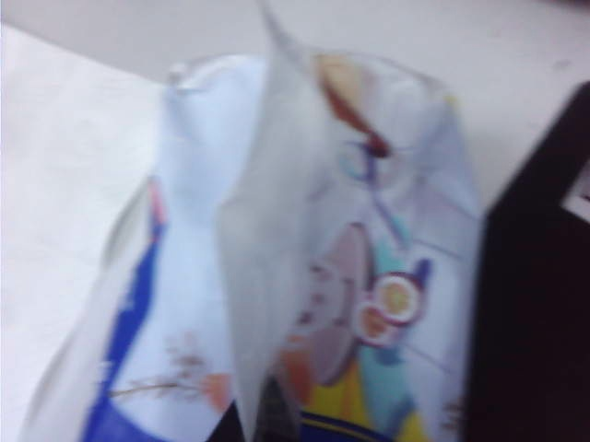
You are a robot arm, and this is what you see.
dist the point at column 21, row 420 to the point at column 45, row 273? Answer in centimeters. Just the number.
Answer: 6.1
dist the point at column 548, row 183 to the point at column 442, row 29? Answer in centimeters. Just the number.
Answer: 8.0
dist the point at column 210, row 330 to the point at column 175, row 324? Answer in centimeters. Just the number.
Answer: 1.2
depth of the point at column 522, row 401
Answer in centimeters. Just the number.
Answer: 14.4
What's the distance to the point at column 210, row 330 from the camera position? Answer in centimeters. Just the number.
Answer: 11.8
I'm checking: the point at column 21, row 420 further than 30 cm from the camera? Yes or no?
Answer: No.
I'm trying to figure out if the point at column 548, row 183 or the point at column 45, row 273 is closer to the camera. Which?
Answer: point at column 548, row 183
